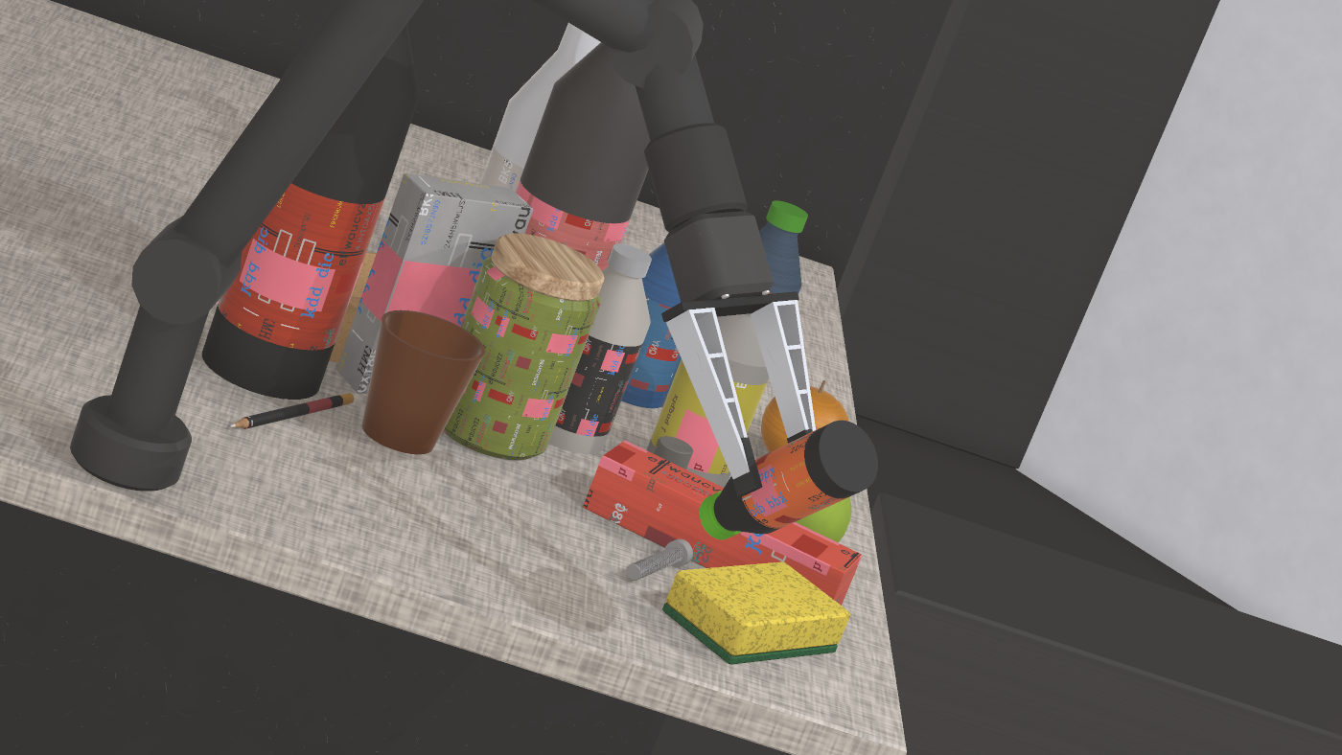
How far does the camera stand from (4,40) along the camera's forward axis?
278.8 cm

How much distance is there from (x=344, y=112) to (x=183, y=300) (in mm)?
243

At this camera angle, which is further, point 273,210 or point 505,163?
point 505,163

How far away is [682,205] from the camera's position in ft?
6.745

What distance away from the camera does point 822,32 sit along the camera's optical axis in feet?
9.673

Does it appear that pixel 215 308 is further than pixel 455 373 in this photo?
Yes

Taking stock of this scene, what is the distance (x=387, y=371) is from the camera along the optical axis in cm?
225.2

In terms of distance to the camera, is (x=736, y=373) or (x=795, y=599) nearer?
(x=795, y=599)

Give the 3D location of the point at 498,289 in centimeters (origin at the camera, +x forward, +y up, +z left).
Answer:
(228.3, 6.2, 12.2)

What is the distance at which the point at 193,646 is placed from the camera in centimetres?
316.8

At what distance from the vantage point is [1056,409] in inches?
204.84

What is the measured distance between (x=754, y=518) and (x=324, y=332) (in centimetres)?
40.2

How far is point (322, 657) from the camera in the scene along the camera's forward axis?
3173 mm

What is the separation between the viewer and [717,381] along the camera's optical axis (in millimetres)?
2026

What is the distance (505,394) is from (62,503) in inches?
14.61

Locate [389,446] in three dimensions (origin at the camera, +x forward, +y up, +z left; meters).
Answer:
(2.271, -0.048, 0.198)

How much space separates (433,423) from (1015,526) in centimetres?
284.4
